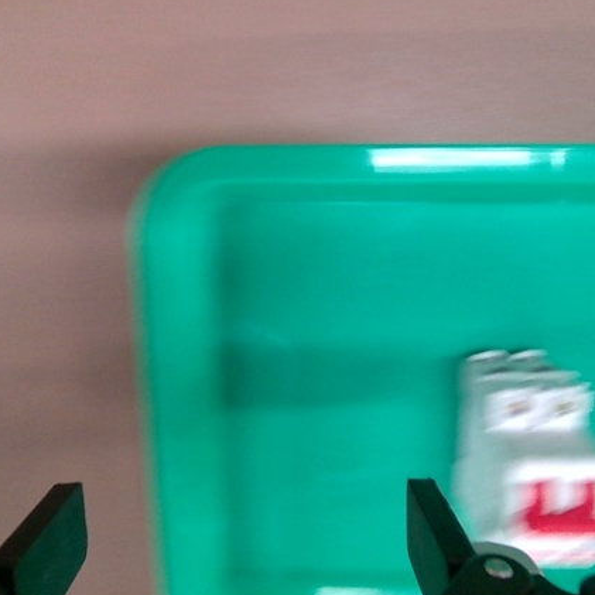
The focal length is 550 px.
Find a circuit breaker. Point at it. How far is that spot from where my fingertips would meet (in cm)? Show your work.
Where the fingertips would meet: pixel (245, 489), depth ≈ 16.4 cm
Circuit breaker: pixel (532, 455), depth ≈ 20.2 cm
Ahead = object depth - fingertip depth = 20.2 - 16.4 = 3.8 cm
Right of the fingertips ≈ 10.4 cm
Down from the fingertips ≈ 0.2 cm
Distance = sqrt(ahead^2 + right^2 + down^2) = sqrt(3.8^2 + 10.4^2 + 0.2^2) = 11.1 cm
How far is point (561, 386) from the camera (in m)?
0.222
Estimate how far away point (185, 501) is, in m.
0.252
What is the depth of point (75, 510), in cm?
14.2
